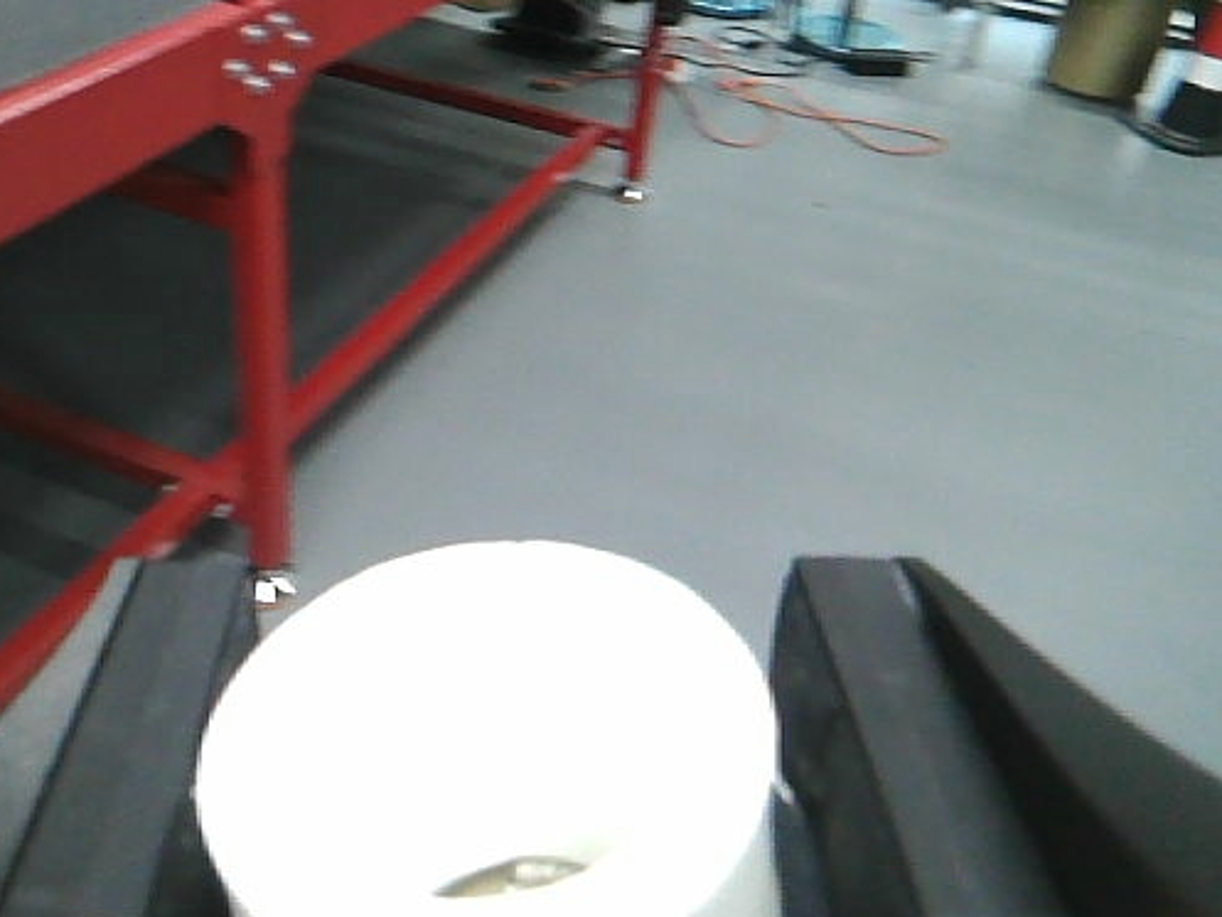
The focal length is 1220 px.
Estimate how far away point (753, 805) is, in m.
0.095
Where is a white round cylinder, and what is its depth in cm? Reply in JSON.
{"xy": [480, 704], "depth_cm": 11.5}
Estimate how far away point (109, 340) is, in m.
2.052
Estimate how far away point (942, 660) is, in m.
0.106
